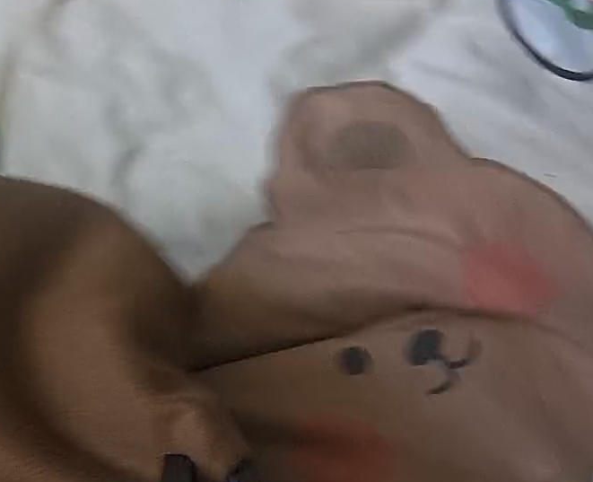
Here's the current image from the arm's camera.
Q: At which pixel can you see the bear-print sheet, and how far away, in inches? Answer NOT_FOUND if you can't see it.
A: column 130, row 2, 11.2 inches
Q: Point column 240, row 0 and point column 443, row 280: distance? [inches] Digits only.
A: 5.8
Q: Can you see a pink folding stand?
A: nope
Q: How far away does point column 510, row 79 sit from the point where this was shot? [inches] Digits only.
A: 10.4
